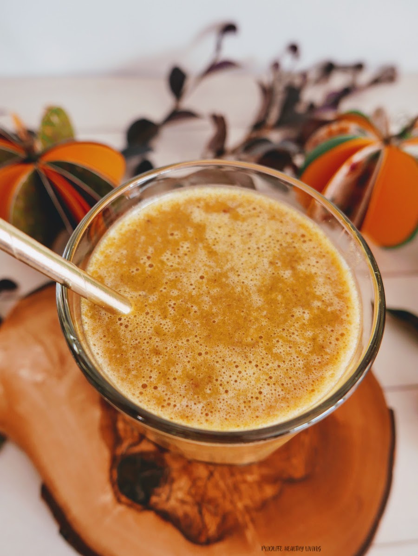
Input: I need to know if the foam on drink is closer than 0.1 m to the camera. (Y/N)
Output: N.
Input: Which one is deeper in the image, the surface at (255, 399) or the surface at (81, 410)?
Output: The surface at (81, 410), it's more distant.
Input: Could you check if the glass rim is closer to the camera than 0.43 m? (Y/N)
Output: Y.
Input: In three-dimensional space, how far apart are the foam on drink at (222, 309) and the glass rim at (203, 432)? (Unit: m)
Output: It's about 0.04 m.
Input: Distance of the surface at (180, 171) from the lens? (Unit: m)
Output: About 0.23 m from the camera.
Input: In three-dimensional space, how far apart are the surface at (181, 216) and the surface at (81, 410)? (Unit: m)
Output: roughly 0.07 m
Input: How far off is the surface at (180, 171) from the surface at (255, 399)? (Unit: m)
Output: Close to 0.08 m.
